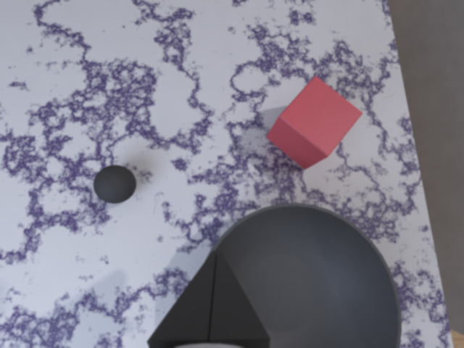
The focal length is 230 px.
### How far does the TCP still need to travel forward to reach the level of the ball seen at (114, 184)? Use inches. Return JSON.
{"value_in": 3.8}

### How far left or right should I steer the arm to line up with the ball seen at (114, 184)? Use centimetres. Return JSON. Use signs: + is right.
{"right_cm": -10.2}

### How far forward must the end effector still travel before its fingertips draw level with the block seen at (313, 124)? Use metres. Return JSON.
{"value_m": 0.123}

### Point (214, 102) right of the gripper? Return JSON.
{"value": false}

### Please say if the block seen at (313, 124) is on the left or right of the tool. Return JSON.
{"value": "right"}

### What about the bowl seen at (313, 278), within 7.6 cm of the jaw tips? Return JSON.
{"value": false}

